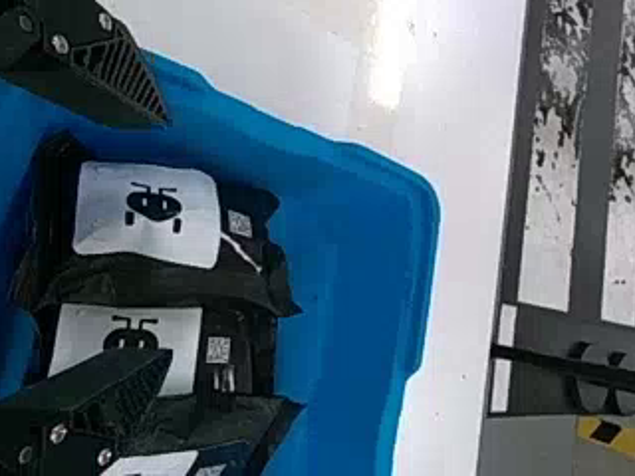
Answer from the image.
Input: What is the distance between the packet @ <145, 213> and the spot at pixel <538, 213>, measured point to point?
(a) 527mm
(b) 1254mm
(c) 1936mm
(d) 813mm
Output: c
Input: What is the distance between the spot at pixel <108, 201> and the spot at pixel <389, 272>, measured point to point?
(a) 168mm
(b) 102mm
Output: a
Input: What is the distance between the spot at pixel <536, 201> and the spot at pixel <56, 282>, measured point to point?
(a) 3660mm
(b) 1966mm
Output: b
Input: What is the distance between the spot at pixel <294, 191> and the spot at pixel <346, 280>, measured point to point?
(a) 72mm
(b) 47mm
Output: a
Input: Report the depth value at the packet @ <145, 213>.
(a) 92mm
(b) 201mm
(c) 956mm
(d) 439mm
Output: b
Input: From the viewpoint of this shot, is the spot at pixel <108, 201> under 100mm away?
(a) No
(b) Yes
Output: a
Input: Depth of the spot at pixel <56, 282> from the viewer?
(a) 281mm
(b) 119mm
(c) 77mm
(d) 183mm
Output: d
